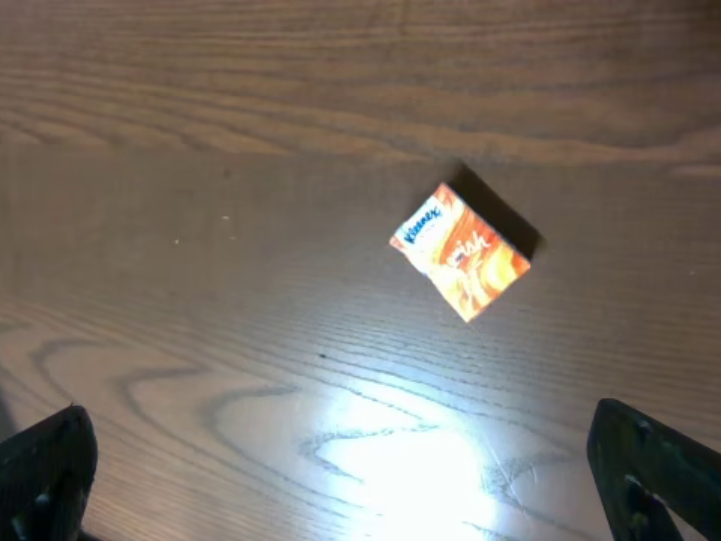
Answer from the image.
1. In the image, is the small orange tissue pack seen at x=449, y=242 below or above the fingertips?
above
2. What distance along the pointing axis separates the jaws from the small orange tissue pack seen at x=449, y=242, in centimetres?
20.4
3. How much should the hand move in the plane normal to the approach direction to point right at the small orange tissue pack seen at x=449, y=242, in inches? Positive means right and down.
[2.7, 1.5]
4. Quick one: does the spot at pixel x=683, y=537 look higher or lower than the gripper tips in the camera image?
lower
